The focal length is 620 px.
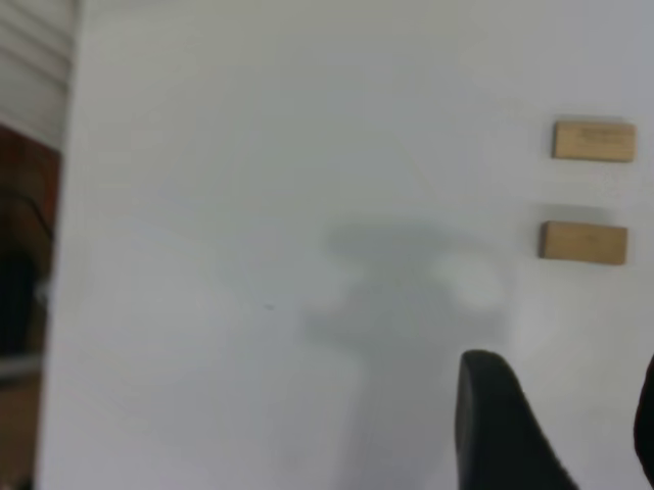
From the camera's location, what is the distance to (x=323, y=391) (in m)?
0.565

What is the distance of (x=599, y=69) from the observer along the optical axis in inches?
21.45

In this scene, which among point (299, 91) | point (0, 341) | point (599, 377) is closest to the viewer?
point (599, 377)

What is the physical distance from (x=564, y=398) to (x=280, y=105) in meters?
0.363

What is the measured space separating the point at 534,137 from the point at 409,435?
0.930 ft

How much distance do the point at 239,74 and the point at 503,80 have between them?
24.4 centimetres

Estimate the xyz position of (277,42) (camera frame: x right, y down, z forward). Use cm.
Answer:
(-5.3, -19.9, 59.4)

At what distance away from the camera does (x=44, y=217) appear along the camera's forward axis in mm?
1841

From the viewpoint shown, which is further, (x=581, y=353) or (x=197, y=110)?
(x=197, y=110)

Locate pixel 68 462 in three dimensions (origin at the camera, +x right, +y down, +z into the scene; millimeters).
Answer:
(-252, 201, 602)

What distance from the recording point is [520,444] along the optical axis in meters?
0.091

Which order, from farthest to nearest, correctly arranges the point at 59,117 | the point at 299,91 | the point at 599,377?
the point at 59,117, the point at 299,91, the point at 599,377

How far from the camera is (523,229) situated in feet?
1.791

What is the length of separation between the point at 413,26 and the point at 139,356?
0.400m

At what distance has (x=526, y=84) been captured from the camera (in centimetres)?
55.4

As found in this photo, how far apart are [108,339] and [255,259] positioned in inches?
6.41

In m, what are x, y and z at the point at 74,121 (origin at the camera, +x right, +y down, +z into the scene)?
(-0.257, -0.130, 0.624)

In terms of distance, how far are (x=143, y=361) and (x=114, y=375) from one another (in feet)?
0.102

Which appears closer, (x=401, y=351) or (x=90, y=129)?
(x=401, y=351)

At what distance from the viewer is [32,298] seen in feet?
5.893

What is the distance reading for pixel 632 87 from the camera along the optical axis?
0.539 m

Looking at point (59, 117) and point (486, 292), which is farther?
point (59, 117)

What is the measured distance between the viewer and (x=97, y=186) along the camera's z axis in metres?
0.616
